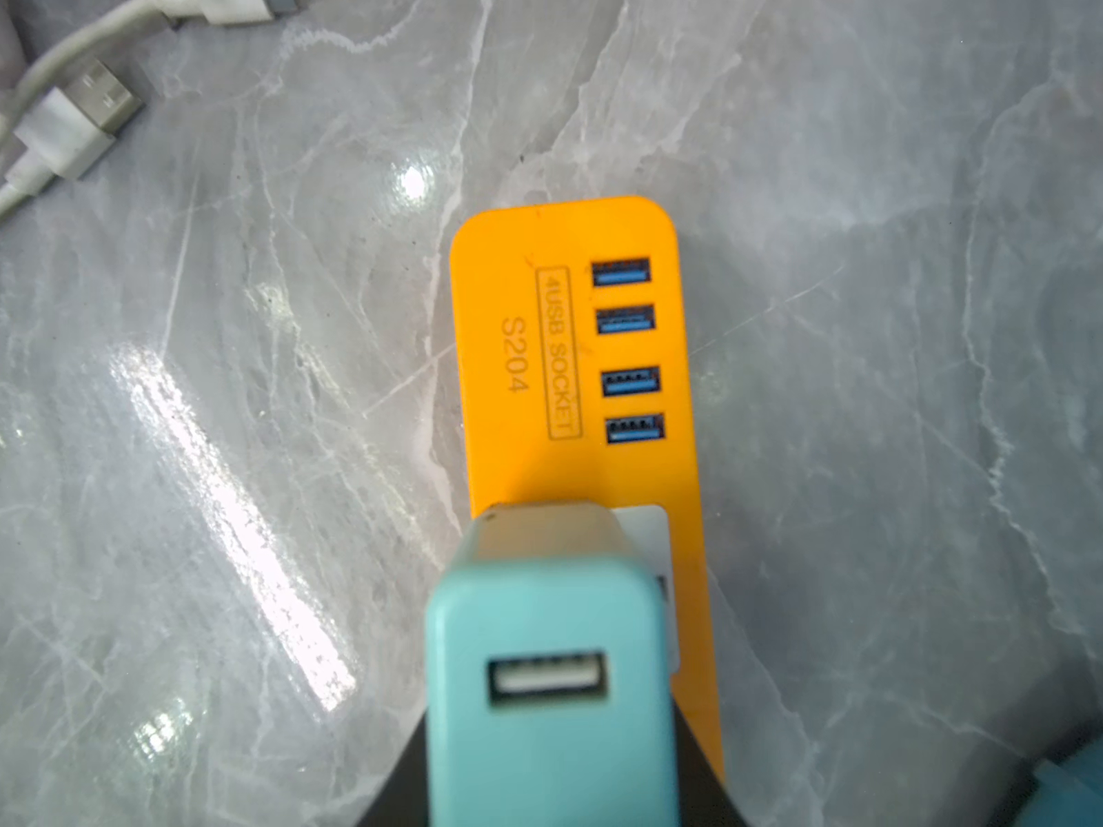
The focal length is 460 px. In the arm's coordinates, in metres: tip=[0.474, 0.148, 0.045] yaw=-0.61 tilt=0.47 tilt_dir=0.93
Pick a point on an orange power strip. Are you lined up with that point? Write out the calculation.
Orange power strip: at (564, 273)
Going straight down, the gripper lands at: (553, 600)
Gap right in the image ≈ 0.001 m
Gap up in the image ≈ 0.077 m
Image right, in the arm's axes = (cos(yaw), sin(yaw)) = (cos(-0.61), sin(-0.61)) = (0.820, -0.573)
Image up, in the arm's axes = (-sin(yaw), cos(yaw)) = (0.573, 0.820)
Move = gap right × image right + gap up × image up = 0.001 × (0.820, -0.573) + 0.077 × (0.573, 0.820) = (0.045, 0.063) m
Target = tip + move = (0.474, 0.148) + (0.045, 0.063) = (0.519, 0.211) m
Distance to move = √(0.045² + 0.063²) = 0.077 m
Lined up (within 0.02 m)? 0.077 ≥ 0.02, so no
